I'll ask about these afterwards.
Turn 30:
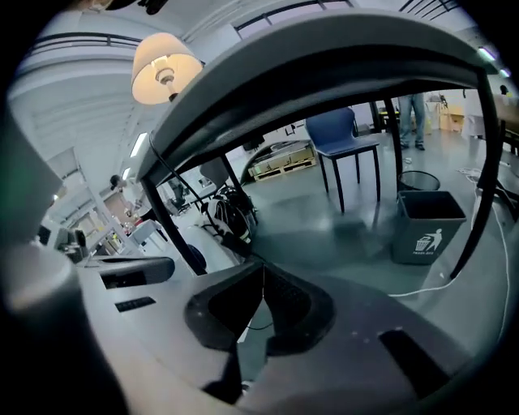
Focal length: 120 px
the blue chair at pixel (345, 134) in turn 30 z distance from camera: 84 centimeters.
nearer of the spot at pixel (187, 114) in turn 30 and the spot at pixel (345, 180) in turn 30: The spot at pixel (187, 114) in turn 30.
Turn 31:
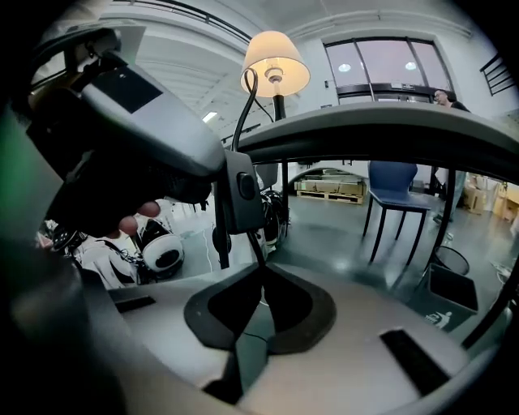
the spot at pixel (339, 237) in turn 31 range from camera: 102 centimeters.
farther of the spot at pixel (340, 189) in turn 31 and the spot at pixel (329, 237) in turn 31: The spot at pixel (340, 189) in turn 31.
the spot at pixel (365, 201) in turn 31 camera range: 173 centimeters.
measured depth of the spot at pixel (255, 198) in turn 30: 176 centimeters.
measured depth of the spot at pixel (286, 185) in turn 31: 92 centimeters.
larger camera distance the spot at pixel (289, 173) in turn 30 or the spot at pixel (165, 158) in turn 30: The spot at pixel (289, 173) in turn 30.
